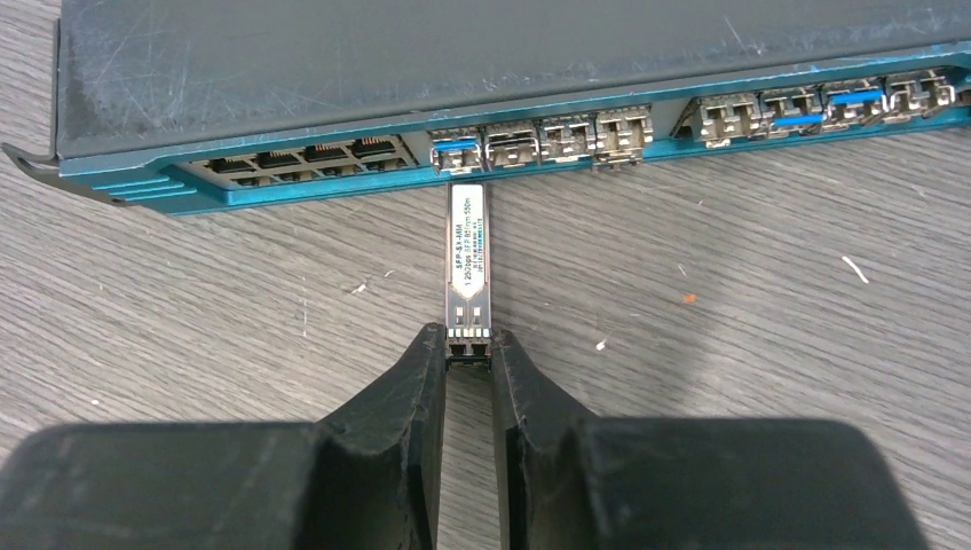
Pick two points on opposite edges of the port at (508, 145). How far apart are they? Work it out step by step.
True span ~ 1.3 cm
Opposite edges: (486, 148), (538, 142)
Span in the image = sqrt((538 - 486)**2 + (148 - 142)**2) = 52 px
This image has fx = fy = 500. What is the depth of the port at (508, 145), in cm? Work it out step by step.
Depth = focal length * true span / span in the image = 500 * 1.3 / 52 = 12.5 cm
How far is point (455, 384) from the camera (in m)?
0.153
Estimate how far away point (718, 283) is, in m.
0.148
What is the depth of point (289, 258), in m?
0.164
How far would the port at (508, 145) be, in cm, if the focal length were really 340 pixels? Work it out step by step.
Depth = focal length * true span / span in the image = 340 * 1.3 / 52 = 8.5 cm
